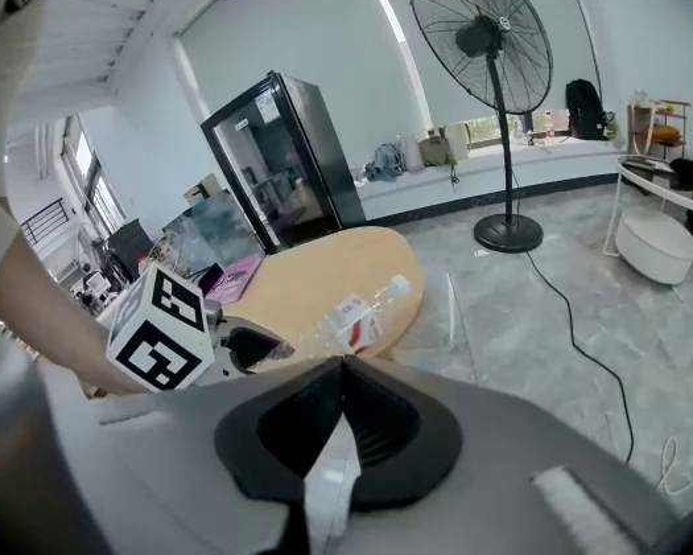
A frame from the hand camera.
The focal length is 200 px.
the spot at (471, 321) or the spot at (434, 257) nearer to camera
The spot at (471, 321)
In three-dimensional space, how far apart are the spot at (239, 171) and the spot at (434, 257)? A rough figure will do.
1085mm
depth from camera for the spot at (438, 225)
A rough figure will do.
1335mm
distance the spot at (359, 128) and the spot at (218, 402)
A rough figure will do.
1723mm
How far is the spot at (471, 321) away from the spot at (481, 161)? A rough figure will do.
1113mm
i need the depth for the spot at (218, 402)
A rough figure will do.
62mm
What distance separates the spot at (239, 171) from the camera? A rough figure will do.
702mm
